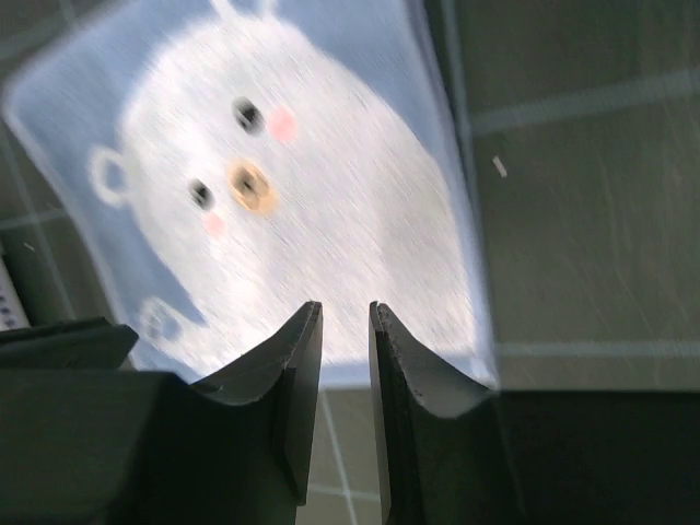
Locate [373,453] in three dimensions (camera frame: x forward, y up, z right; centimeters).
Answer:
(26.8, -12.0, 1.4)

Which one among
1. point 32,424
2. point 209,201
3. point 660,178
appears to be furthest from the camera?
point 209,201

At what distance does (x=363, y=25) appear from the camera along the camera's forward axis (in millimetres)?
192

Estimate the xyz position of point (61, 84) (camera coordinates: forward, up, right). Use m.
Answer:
(0.270, 0.113, -0.185)

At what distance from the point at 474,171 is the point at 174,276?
20.2 cm

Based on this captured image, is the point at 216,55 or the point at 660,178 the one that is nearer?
the point at 660,178

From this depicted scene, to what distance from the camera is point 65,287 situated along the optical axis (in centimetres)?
33.3

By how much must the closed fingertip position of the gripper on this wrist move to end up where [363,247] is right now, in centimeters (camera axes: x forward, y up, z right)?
(7.4, 2.5, 0.9)

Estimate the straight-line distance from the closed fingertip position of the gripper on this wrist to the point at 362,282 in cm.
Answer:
8.2

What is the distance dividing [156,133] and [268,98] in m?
0.081

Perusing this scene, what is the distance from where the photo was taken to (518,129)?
18.2 cm

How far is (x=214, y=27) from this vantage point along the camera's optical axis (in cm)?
21.8

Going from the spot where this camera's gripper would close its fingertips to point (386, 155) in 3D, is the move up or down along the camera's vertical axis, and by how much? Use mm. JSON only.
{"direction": "up", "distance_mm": 69}

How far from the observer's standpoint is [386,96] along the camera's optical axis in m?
0.198

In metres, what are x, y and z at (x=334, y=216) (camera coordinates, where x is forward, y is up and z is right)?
(0.224, 0.024, -0.009)

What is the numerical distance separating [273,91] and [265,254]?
0.292ft

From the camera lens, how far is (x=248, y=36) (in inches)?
8.39

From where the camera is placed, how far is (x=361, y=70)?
0.651 ft

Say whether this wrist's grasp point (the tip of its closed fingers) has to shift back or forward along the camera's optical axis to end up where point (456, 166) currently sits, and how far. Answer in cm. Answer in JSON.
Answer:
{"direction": "forward", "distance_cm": 4.6}

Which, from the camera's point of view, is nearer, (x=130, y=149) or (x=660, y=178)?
(x=660, y=178)

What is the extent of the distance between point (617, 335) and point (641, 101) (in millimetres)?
100

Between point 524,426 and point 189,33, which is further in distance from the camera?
point 189,33

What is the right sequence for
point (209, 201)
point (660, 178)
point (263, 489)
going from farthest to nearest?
1. point (209, 201)
2. point (660, 178)
3. point (263, 489)

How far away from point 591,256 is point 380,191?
0.327 feet

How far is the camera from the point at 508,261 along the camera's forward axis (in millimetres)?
201

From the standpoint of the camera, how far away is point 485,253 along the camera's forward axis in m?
0.203

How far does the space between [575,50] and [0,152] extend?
37.5 centimetres
